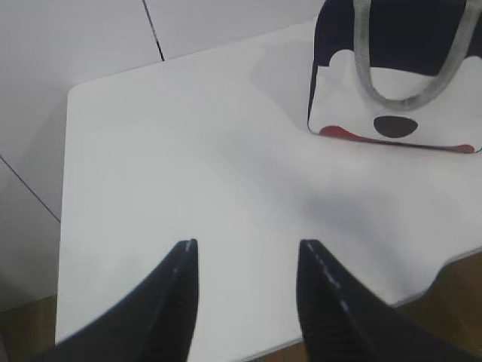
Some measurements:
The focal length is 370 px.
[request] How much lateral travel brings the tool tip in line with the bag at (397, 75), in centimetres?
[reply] Right by 18.1 centimetres
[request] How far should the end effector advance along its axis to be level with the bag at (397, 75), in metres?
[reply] 0.357 metres
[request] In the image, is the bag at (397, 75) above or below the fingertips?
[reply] Above
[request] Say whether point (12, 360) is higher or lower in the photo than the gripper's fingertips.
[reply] Lower
